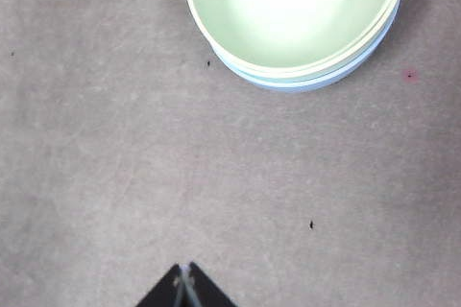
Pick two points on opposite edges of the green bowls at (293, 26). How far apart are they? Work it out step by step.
Actual span ≈ 12.5 cm
Opposite edges: (197, 26), (391, 26)
Span in the image = 391 - 197 = 194 px
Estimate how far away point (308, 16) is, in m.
0.35
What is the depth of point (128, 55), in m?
0.41
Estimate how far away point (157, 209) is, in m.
0.38
